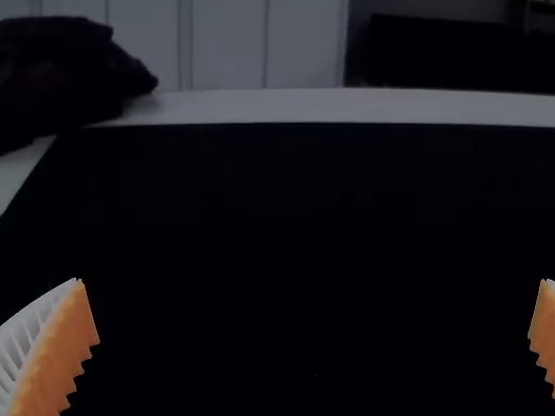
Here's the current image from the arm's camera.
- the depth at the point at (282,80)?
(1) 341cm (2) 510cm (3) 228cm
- 1
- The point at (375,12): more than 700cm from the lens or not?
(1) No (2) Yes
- 1
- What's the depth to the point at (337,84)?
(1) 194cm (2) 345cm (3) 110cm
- 2
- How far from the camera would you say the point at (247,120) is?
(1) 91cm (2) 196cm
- 1
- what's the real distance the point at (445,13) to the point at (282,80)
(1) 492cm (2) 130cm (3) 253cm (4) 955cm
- 2
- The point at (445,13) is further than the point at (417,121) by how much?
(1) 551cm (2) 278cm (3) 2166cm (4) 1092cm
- 2
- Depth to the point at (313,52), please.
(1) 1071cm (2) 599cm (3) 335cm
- 3
